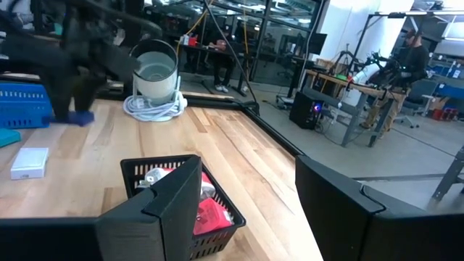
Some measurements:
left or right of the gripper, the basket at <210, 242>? Left.
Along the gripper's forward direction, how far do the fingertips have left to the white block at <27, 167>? 18.7 centimeters.
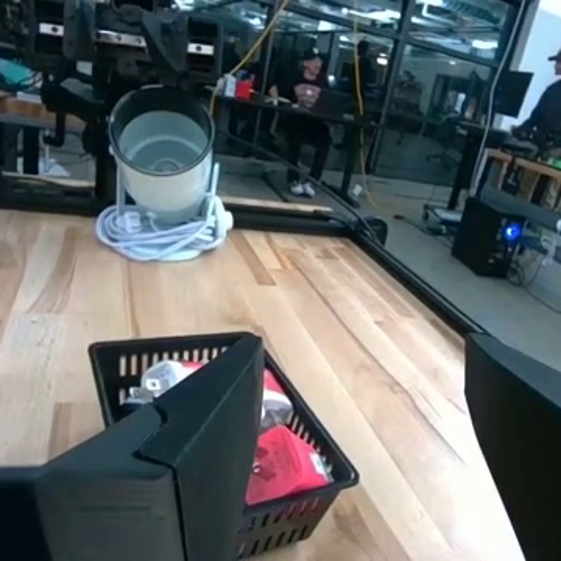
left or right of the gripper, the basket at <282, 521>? Left.
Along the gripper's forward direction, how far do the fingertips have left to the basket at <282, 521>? 10.0 centimeters.
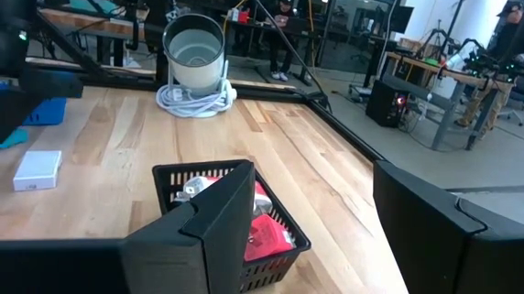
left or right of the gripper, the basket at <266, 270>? Left.
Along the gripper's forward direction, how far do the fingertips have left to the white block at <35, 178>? 18.5 centimeters.
